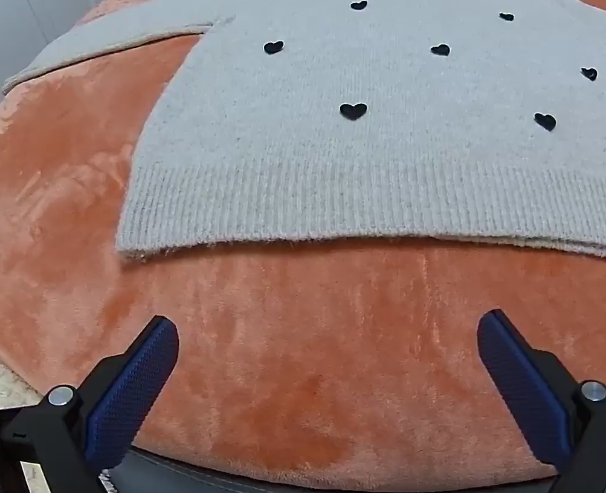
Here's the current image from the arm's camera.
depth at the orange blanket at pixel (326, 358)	185 mm
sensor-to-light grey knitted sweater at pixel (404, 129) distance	244 mm
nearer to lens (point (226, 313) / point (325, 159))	point (226, 313)
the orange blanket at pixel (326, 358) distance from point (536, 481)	139 mm
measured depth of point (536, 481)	141 mm
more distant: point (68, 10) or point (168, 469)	point (68, 10)
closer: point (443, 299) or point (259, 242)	point (443, 299)
